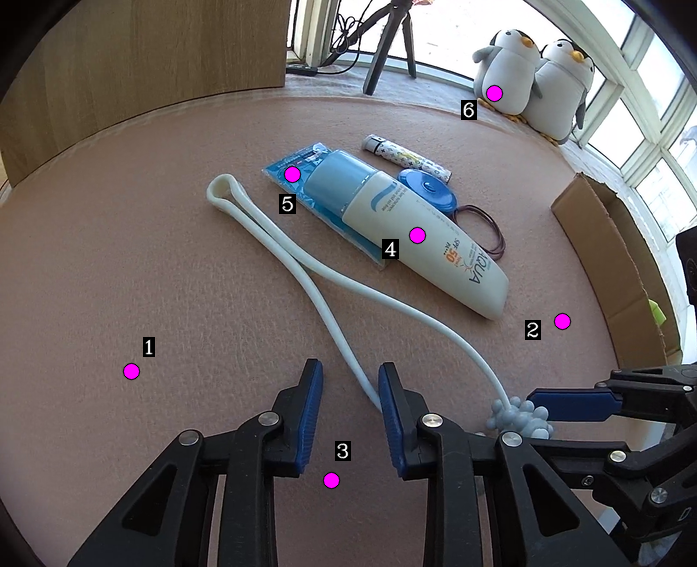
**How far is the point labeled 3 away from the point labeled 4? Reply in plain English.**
The real-world distance between the point labeled 3 and the point labeled 4 is approximately 13.1 centimetres.

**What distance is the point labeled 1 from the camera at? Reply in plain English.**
From the lens, the point labeled 1 is about 10.6 centimetres away.

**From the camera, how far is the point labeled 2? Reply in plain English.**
The depth of the point labeled 2 is 17.3 centimetres.

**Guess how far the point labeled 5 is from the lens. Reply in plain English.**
The camera's distance to the point labeled 5 comes out to 17.0 centimetres.

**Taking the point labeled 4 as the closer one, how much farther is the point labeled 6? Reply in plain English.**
The range offset of the point labeled 6 beyond the point labeled 4 is 21.6 centimetres.

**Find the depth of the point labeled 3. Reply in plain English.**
Measured from the camera, the point labeled 3 is 10.5 centimetres away.

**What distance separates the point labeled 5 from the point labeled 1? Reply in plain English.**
As the crow flies, the point labeled 5 to the point labeled 1 is 16.1 centimetres.

